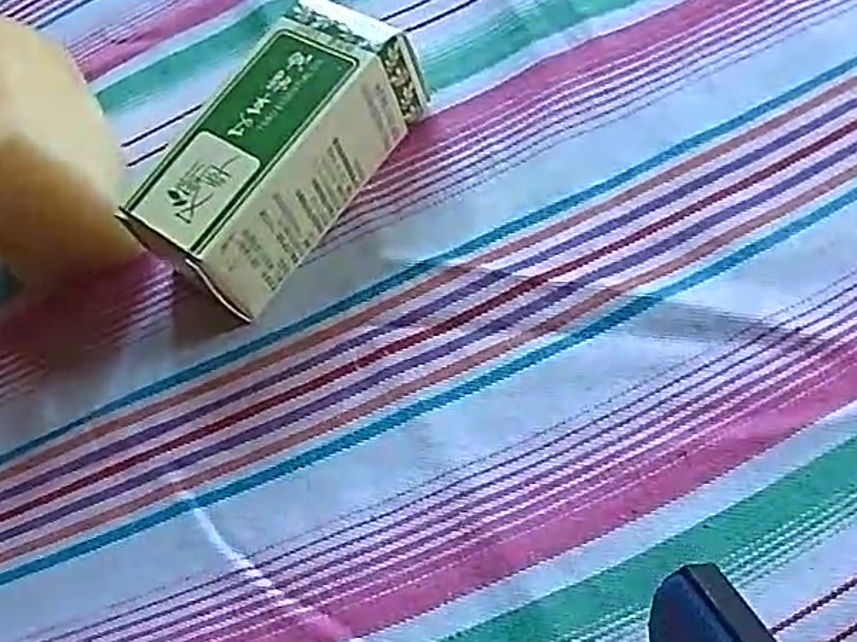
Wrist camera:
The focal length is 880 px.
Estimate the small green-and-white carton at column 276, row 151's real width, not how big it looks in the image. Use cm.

3.9 cm

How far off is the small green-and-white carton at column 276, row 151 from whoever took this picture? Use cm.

Maybe 18.4 cm.

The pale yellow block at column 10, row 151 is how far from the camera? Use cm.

It's 18.3 cm away.

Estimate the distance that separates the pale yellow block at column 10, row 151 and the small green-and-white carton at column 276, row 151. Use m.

Estimated: 0.059 m.

